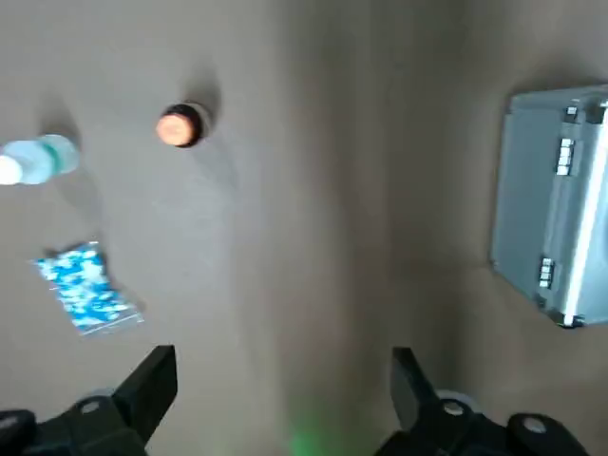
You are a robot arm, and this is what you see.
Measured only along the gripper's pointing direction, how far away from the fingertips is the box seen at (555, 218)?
Along the tool axis, the box seen at (555, 218) sits beyond the tool tip by 246 millimeters.
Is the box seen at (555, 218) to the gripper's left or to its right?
Relative to my fingers, the box seen at (555, 218) is on my right.
